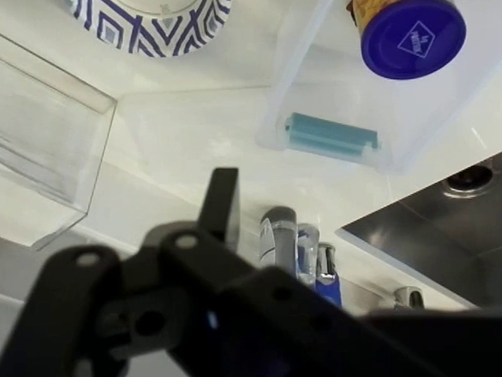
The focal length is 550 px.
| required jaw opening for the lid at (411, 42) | 8.4 centimeters |
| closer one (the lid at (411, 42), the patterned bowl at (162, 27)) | the lid |
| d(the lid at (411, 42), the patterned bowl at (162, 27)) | 24.3 centimeters |
